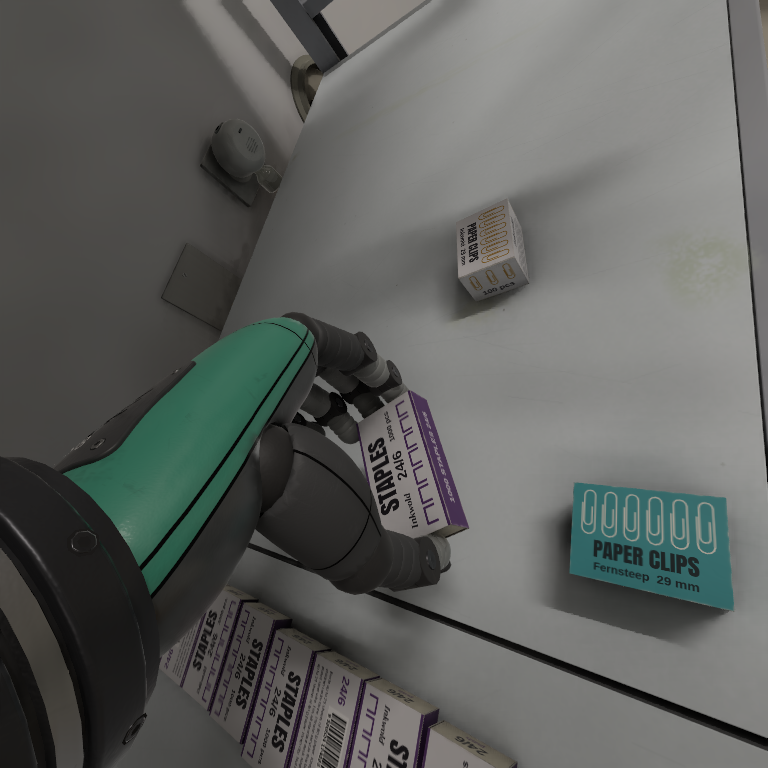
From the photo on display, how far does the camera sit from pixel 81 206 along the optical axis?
0.45m

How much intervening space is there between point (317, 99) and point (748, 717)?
793 mm

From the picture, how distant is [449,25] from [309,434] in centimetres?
58.7

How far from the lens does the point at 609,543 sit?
0.16 m

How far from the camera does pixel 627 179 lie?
0.26 m

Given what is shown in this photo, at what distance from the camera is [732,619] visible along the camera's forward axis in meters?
0.15

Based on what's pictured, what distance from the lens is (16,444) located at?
0.40m

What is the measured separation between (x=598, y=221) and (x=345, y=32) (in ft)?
2.75

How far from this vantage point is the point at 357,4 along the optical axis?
83.5 centimetres

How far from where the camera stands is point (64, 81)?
17.24 inches

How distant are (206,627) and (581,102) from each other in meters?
0.49

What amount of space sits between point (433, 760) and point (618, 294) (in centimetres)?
25.4

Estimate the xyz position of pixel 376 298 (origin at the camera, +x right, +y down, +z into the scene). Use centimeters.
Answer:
(-0.7, -7.6, 35.8)

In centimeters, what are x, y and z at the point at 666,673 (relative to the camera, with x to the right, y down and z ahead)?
(11.3, 11.6, 16.0)

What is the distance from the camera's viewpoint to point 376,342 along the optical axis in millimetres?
335

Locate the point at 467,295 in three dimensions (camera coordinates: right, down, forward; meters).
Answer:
(0.062, -0.066, 0.297)

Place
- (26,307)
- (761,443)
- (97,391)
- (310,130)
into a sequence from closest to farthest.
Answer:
(761,443), (26,307), (97,391), (310,130)

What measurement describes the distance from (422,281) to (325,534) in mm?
265

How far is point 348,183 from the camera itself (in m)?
0.47

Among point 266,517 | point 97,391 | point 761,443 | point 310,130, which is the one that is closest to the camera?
point 266,517

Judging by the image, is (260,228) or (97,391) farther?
(260,228)

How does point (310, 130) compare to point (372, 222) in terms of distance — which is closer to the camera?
point (372, 222)

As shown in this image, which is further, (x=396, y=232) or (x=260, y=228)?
(x=260, y=228)
